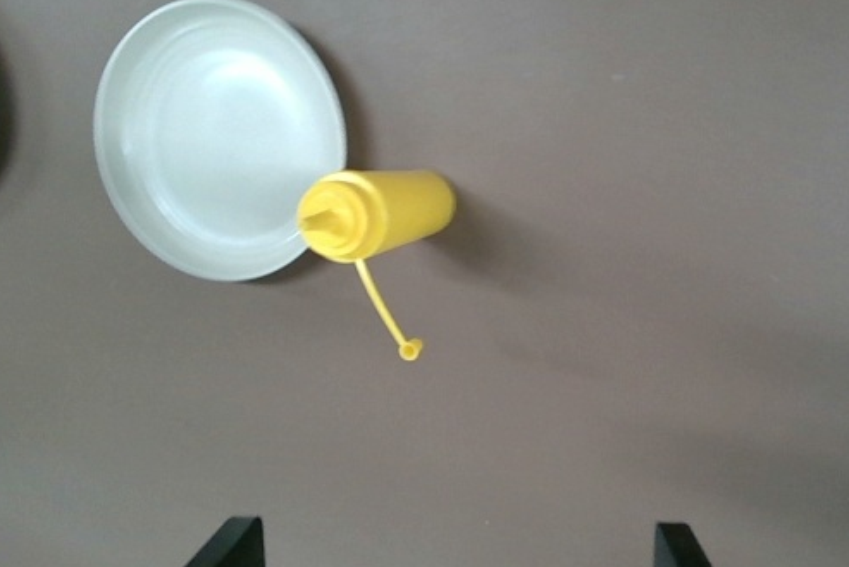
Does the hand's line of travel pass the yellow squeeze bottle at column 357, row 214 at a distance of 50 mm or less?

No

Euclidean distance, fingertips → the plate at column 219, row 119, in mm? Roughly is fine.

429

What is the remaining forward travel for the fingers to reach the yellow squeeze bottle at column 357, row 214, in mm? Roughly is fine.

181

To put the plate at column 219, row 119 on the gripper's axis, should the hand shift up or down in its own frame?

up

